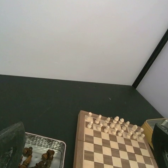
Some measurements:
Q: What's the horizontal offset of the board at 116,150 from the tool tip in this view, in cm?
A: 9 cm right
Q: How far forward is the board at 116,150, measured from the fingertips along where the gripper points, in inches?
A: About 10 in
